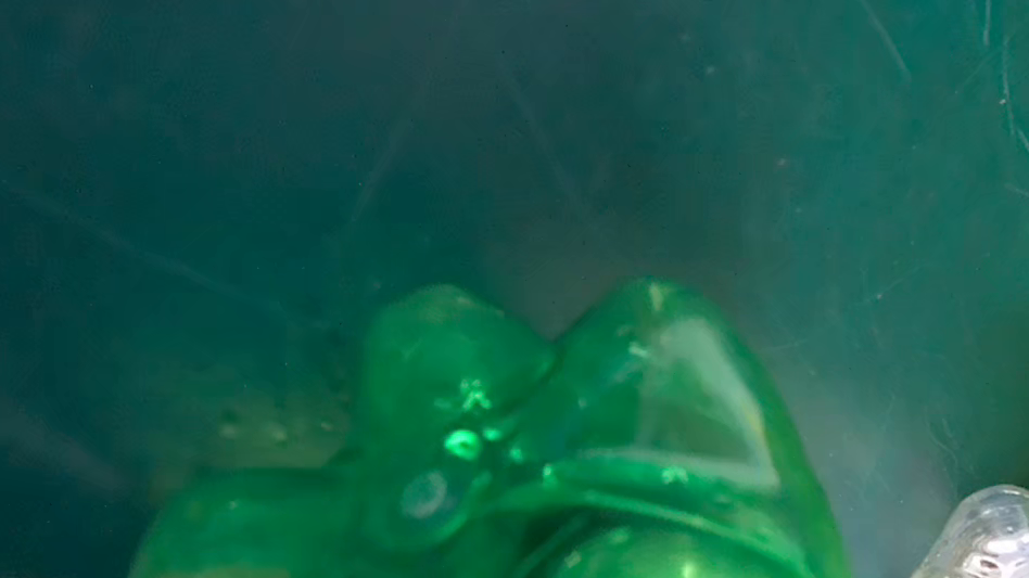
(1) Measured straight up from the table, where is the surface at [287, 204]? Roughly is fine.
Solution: Around 0 mm.
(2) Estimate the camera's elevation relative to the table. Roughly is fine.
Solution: Around 80 mm.
